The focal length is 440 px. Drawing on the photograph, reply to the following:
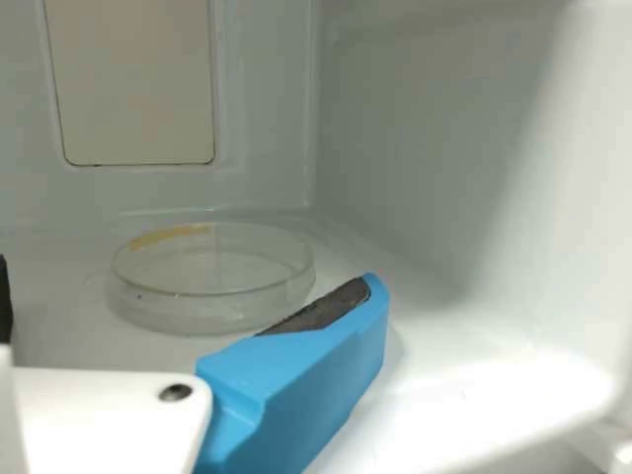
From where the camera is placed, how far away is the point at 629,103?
106 millimetres

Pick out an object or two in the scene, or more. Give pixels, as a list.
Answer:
- incubator [425, 178]
- clear petri dish [212, 281]
